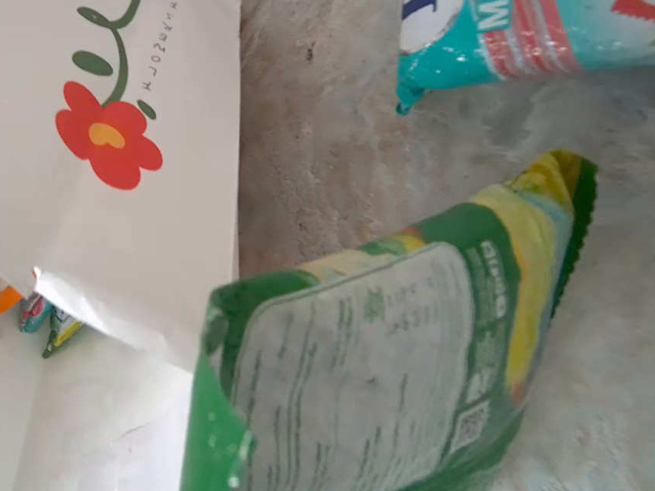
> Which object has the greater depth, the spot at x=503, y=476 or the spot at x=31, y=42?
In terms of distance to the camera, between the spot at x=503, y=476 and the spot at x=31, y=42 the larger belongs to the spot at x=503, y=476.
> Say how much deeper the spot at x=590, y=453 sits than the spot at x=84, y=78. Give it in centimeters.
The depth gap between the spot at x=84, y=78 and the farther spot at x=590, y=453 is 3.7 centimetres.
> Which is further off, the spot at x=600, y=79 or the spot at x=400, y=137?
Of the two, the spot at x=600, y=79 and the spot at x=400, y=137, the farther is the spot at x=400, y=137.
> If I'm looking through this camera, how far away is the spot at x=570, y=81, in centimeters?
Measured from the camera, the spot at x=570, y=81 is 22.9 centimetres away.
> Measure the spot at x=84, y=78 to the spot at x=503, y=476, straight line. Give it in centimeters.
The distance from the spot at x=84, y=78 to the spot at x=503, y=476 is 20.4 centimetres.
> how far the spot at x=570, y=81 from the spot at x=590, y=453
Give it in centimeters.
The segment joining the spot at x=570, y=81 and the spot at x=590, y=453 has a length of 12.5 centimetres.
